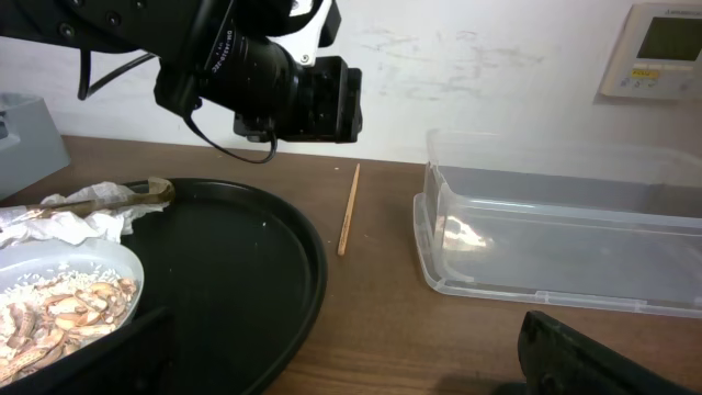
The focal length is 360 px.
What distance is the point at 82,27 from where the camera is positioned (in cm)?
15.1

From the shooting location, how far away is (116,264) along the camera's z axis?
1.078 ft

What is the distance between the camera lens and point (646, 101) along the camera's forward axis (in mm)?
530

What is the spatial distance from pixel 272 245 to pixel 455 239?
0.645 feet

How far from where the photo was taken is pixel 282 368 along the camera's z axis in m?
0.25

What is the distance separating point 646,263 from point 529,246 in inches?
4.18

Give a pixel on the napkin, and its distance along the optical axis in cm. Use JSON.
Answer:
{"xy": [60, 224], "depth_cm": 34.9}

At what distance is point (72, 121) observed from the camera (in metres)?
0.64

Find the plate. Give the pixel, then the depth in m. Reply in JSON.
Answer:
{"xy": [44, 269], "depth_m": 0.319}

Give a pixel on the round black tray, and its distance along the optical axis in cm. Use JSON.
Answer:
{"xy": [221, 275], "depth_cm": 35.1}

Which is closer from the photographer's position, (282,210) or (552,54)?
(282,210)

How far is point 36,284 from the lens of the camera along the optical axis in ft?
1.01

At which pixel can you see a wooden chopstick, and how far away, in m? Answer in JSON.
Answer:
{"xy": [349, 209], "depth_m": 0.479}

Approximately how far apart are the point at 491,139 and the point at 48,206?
0.50 metres

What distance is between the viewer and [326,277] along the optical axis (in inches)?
13.17

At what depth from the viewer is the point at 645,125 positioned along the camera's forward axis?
548mm

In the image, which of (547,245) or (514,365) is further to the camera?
(547,245)

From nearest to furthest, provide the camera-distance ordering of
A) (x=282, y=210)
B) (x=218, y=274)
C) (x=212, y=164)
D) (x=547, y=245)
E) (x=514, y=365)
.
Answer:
(x=514, y=365)
(x=547, y=245)
(x=218, y=274)
(x=282, y=210)
(x=212, y=164)

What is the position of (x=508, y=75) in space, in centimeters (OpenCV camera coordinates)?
(24.2, -18.3, 53.4)

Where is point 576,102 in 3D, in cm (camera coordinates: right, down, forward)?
(35.1, -14.4, 54.2)

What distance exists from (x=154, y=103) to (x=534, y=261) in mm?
622
